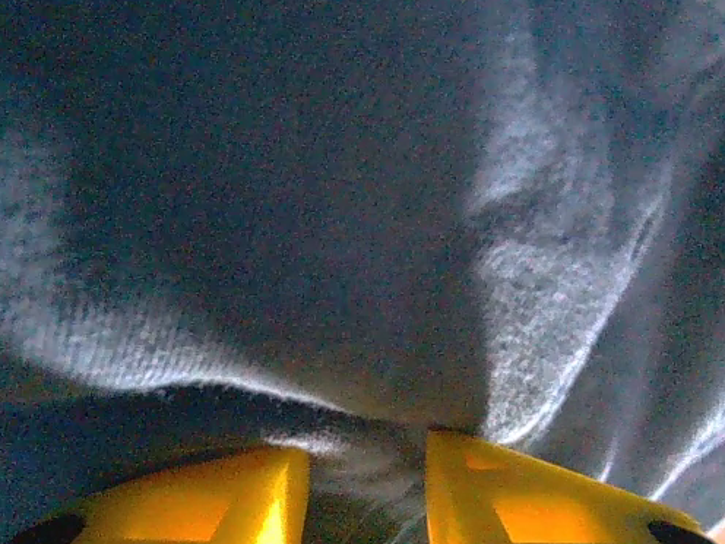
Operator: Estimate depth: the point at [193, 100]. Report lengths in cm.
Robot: 5.7
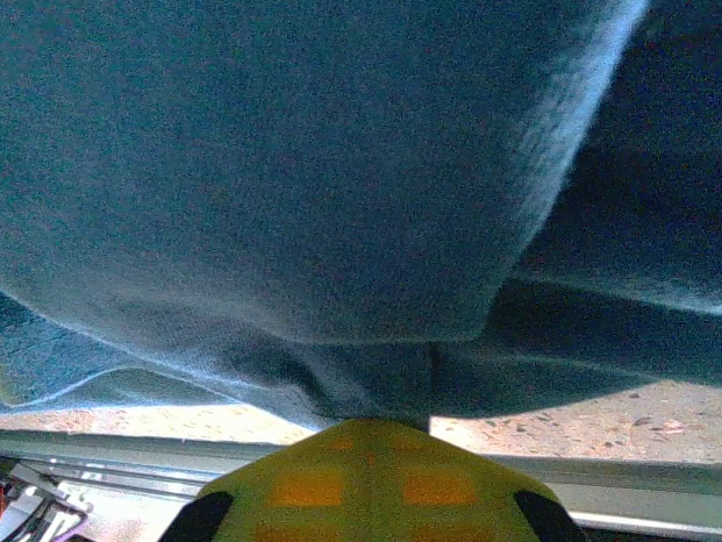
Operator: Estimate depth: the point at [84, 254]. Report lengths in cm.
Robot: 7.3
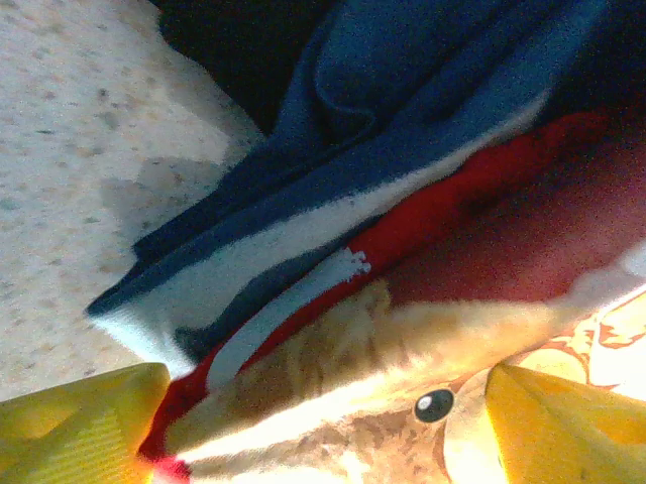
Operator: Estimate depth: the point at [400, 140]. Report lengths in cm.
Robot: 8.1
